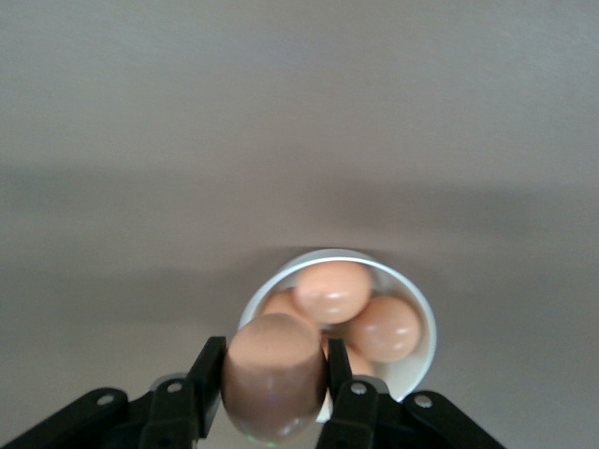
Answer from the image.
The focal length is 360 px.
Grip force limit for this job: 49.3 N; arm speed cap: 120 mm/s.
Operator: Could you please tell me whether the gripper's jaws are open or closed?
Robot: The jaws are partly open, with an egg between or just in front of them.
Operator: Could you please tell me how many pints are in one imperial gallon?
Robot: Eight pints
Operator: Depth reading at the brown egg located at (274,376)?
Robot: 13.4 cm
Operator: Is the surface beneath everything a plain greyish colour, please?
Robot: Yes, it is.
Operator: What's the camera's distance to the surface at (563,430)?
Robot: 29.3 cm
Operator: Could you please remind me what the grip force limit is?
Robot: 49.3 N
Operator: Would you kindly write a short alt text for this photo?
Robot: A black robot gripper with a brown egg at its jaws, above a white bowl of more brown eggs.
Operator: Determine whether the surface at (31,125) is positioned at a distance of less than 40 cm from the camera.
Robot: Yes
